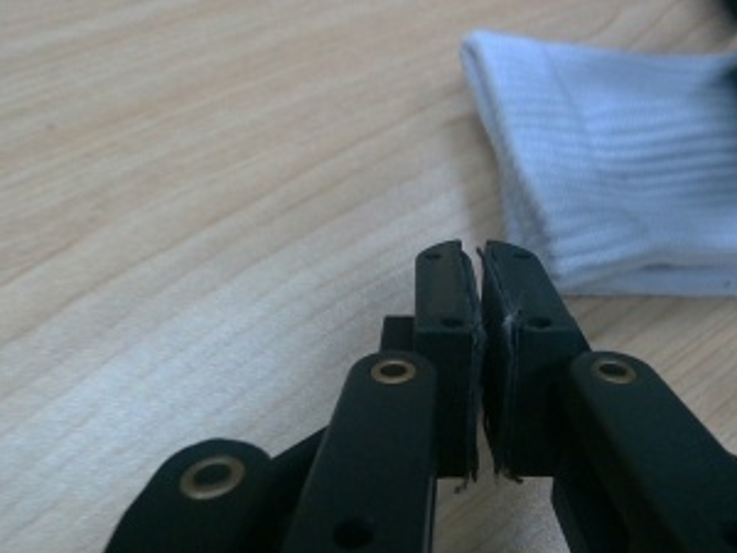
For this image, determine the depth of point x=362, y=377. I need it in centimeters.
7.2

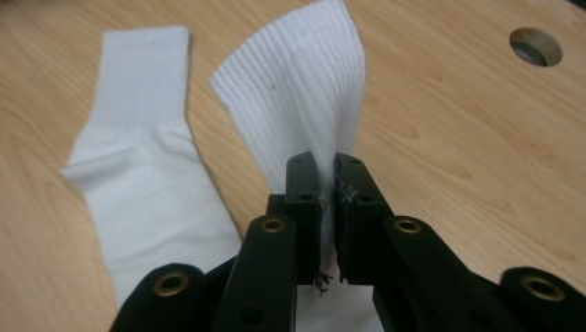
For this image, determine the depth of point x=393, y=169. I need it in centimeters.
22.9

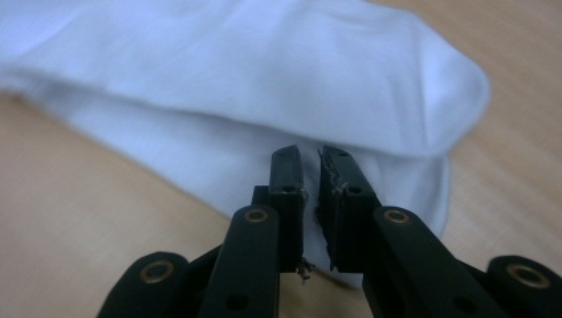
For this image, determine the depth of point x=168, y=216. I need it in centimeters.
11.3

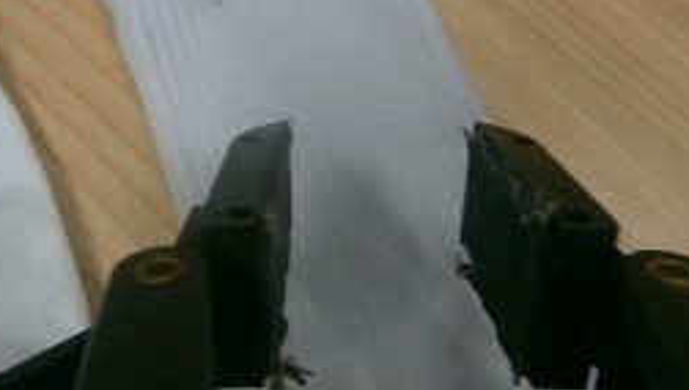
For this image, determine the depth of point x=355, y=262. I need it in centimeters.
13.1

